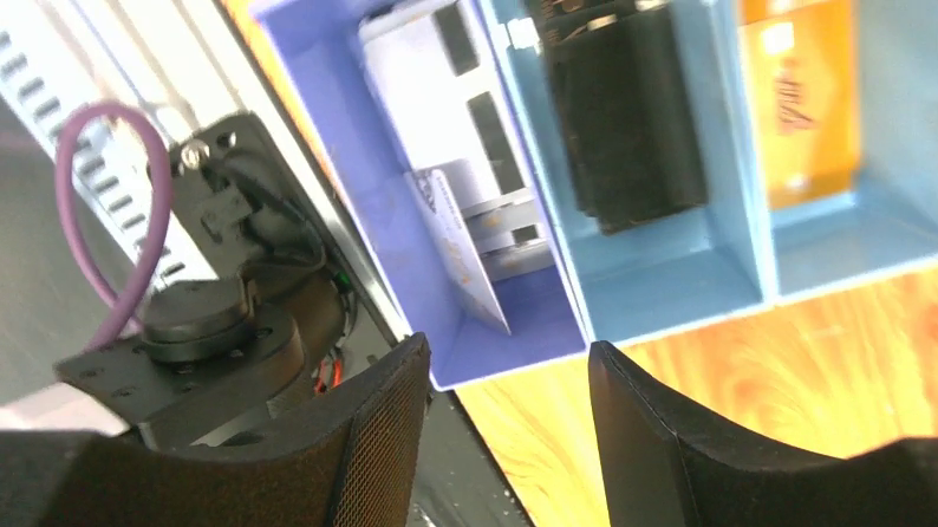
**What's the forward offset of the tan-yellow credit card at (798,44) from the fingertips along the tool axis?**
around 5.7 in

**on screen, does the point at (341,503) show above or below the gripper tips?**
below

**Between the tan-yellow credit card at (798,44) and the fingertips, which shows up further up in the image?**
the tan-yellow credit card at (798,44)

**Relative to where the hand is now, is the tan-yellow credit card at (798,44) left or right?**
right

